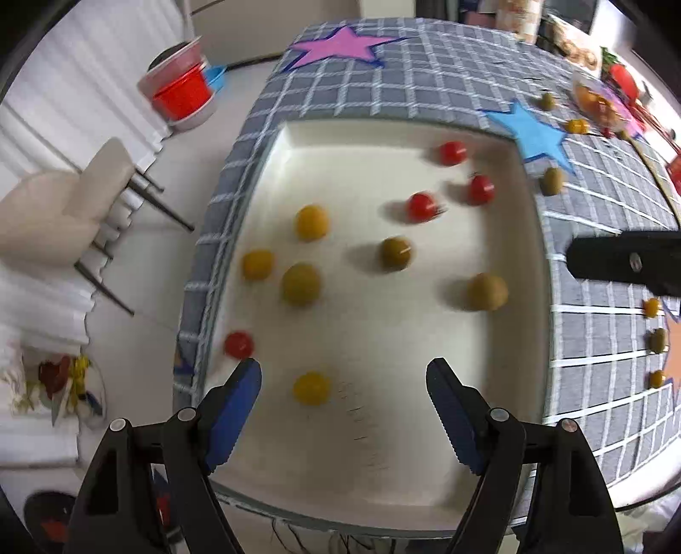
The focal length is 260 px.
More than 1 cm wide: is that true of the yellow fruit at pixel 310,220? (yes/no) yes
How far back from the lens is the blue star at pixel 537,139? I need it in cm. 19.5 cm
